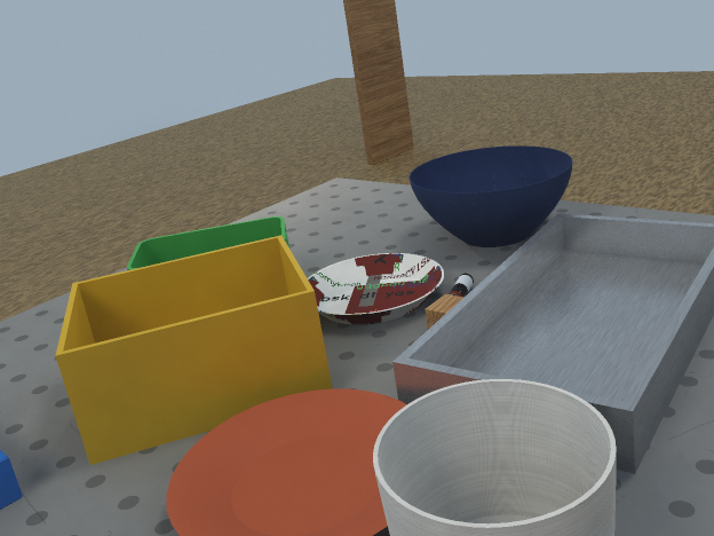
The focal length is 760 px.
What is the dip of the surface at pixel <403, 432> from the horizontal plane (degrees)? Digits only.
88
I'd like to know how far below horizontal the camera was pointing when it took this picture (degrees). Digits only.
22
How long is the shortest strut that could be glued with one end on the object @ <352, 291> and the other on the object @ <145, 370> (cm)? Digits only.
0.6
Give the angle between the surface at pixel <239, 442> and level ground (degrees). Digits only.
23
